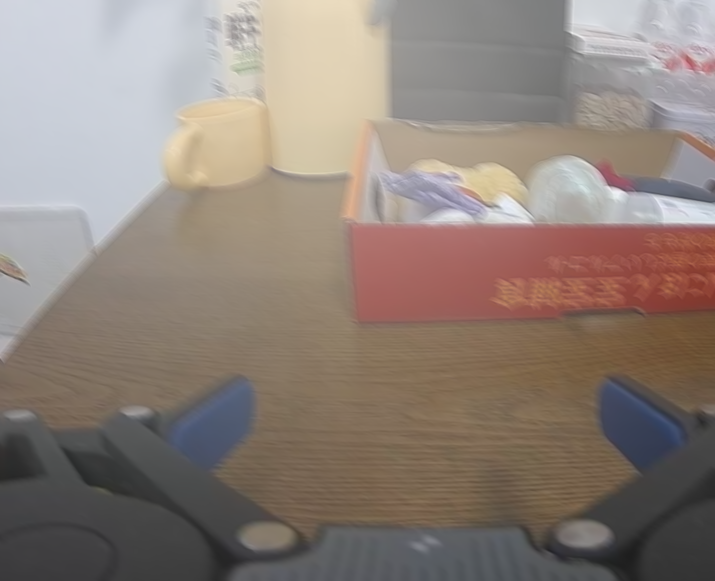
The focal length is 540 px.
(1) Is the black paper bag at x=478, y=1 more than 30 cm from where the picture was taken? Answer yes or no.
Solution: Yes
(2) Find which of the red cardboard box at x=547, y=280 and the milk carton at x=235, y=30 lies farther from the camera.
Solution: milk carton
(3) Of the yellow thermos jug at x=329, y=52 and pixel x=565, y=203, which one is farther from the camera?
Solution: yellow thermos jug at x=329, y=52
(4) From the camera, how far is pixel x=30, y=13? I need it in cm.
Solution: 74.0
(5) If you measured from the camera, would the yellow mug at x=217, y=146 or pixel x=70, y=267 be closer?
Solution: yellow mug at x=217, y=146
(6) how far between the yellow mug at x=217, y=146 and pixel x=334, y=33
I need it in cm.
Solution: 16.3
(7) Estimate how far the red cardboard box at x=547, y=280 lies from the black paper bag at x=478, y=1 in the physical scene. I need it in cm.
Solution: 43.6
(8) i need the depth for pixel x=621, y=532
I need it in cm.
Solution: 5.9
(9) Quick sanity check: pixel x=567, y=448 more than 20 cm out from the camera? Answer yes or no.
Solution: Yes
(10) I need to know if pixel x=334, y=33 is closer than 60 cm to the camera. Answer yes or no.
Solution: Yes
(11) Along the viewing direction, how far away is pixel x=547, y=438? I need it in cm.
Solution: 25.2
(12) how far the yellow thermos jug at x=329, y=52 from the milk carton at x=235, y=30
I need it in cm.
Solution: 15.0
